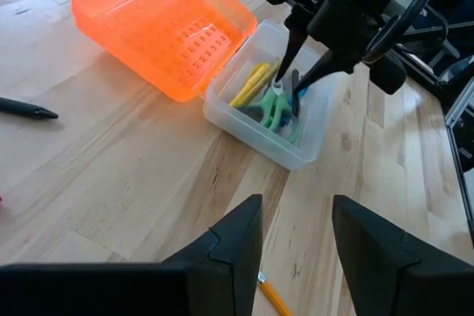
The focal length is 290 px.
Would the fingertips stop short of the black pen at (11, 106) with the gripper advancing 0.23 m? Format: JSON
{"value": false}
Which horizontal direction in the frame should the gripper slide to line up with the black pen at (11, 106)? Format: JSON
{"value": "left"}
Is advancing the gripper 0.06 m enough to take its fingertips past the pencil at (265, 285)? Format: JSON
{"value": false}
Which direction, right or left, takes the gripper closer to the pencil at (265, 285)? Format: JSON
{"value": "left"}
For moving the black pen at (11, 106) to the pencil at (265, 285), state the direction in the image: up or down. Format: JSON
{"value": "down"}
